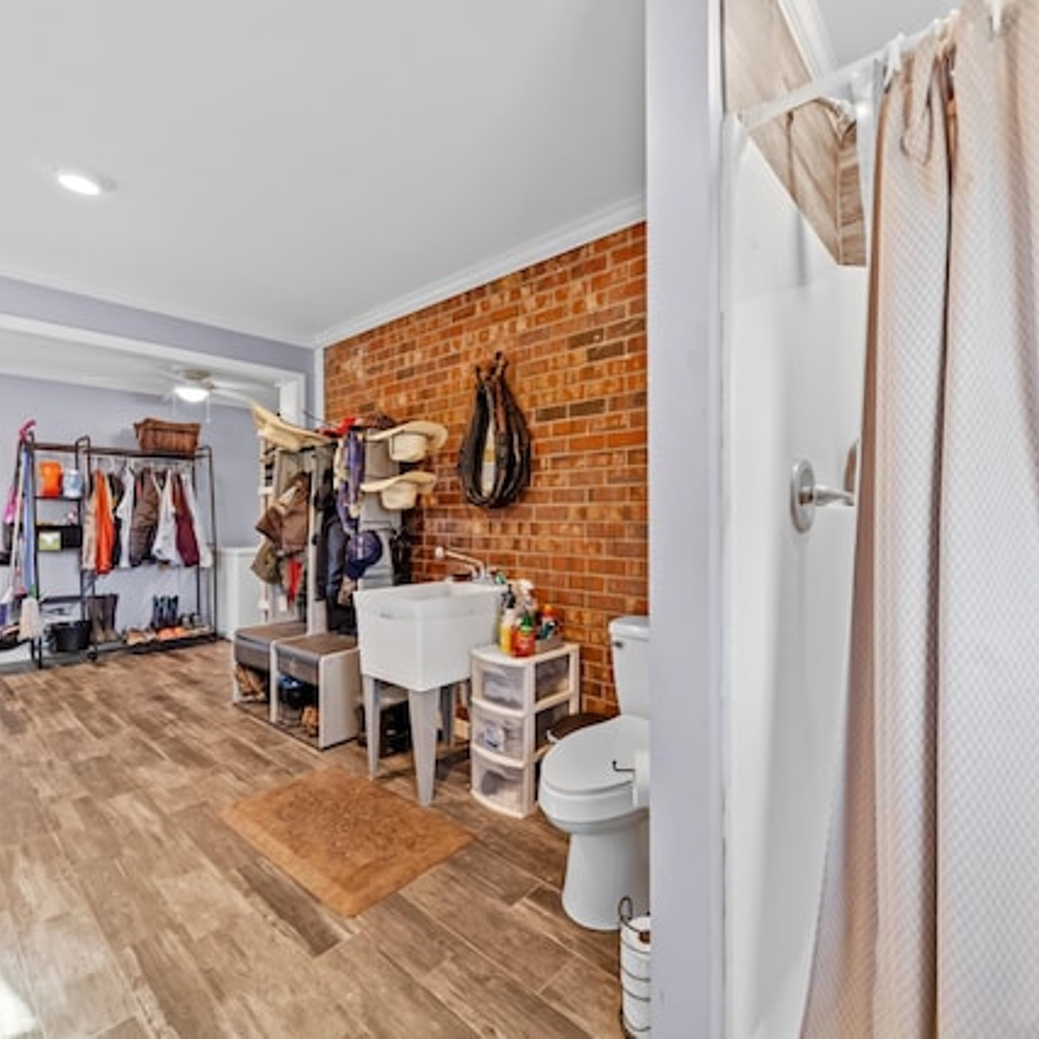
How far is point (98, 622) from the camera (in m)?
4.500
